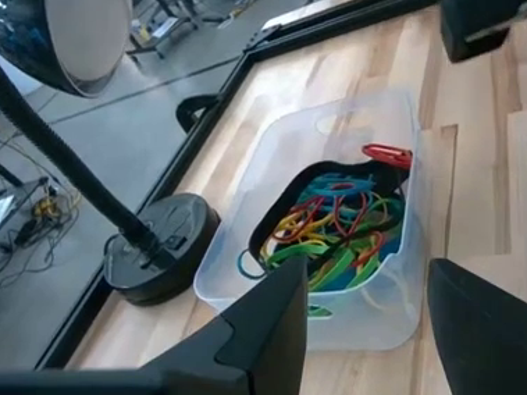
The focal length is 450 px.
moving the black round-based stand at column 180, row 217 right: does that increase its distance from the gripper? Answer in JSON.
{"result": false}
Does moving the gripper forward 70 cm result in the fingertips passing the black round-based stand at column 180, row 217? Answer in JSON.
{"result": true}
